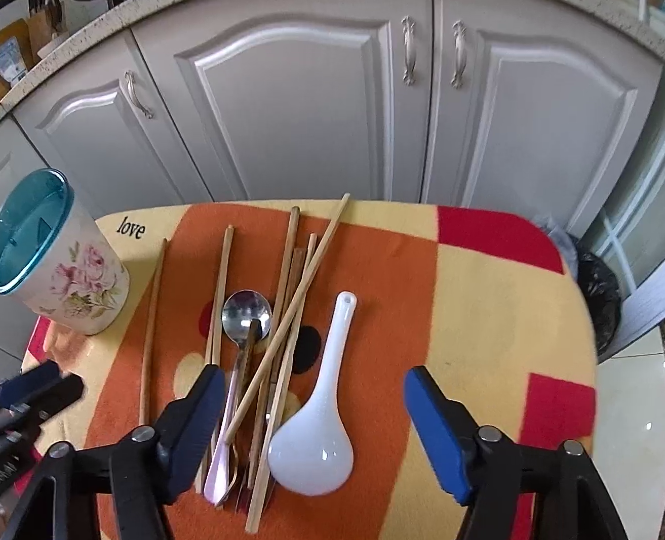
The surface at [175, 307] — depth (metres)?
about 0.251 metres
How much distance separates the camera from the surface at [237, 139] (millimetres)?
about 511 millimetres
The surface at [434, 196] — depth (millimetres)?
about 587 millimetres
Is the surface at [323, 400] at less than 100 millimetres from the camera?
no
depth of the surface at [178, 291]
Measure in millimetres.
about 260 millimetres
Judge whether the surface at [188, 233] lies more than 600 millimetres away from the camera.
no
